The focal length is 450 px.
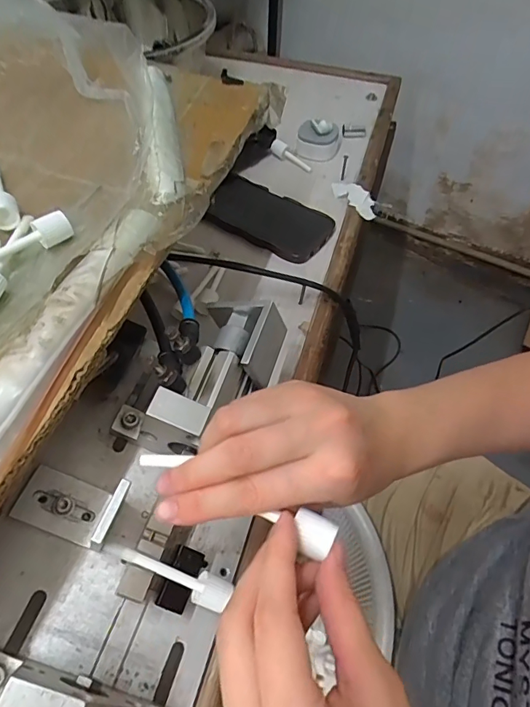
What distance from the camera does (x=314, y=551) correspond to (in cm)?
20.4

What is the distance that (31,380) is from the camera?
235 millimetres

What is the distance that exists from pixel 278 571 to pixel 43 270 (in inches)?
9.36

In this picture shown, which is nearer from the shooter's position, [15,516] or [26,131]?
[15,516]

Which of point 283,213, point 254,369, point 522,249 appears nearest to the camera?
point 254,369

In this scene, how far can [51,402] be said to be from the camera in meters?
0.240

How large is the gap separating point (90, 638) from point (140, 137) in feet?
1.140

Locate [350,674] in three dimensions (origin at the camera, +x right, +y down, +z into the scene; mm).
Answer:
(32, 120, 170)

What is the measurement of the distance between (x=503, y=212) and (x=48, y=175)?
142.9 centimetres

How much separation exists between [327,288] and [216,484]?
29.4cm

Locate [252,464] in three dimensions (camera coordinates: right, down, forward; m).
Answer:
(-0.006, 0.050, 0.203)

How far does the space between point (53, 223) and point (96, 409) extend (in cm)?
13.2

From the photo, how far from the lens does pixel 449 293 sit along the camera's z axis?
1497 millimetres

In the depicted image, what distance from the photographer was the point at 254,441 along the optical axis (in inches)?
8.03

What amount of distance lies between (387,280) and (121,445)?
4.835ft

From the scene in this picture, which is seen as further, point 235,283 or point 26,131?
point 235,283

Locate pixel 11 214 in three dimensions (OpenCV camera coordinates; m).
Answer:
(-0.171, -0.094, 0.307)

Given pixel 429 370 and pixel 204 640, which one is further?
pixel 429 370

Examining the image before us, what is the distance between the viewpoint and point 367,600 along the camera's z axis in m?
0.480

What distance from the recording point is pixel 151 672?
275 millimetres

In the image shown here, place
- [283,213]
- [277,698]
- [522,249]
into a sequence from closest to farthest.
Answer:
[277,698] → [283,213] → [522,249]

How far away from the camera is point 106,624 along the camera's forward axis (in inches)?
10.95

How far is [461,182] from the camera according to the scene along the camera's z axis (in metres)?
1.366
